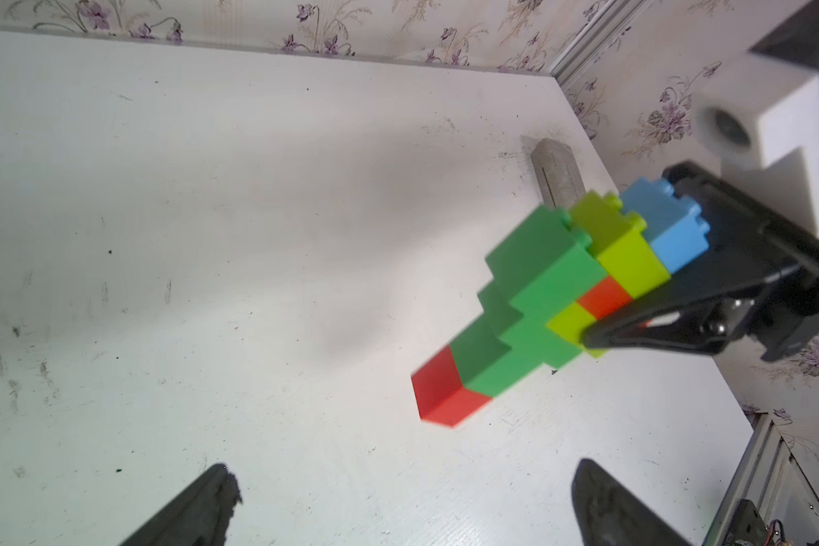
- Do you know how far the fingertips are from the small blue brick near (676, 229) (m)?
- 0.149 m
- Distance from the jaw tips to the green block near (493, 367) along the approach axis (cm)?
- 9.1 cm
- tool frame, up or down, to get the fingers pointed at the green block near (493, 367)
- down
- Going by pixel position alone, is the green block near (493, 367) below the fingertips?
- no
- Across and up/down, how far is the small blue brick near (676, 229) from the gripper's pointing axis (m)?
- 0.118 m right and 0.041 m up
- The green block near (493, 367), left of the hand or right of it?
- right
